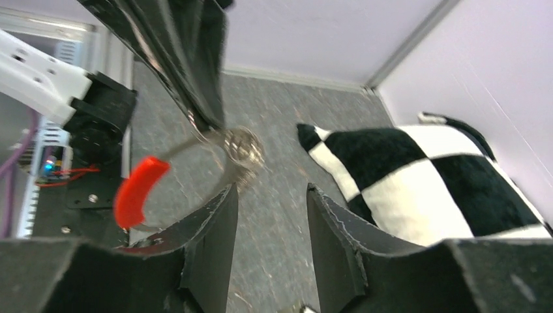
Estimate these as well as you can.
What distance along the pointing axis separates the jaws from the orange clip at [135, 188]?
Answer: 5 mm
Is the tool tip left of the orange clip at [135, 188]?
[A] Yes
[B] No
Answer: [B]
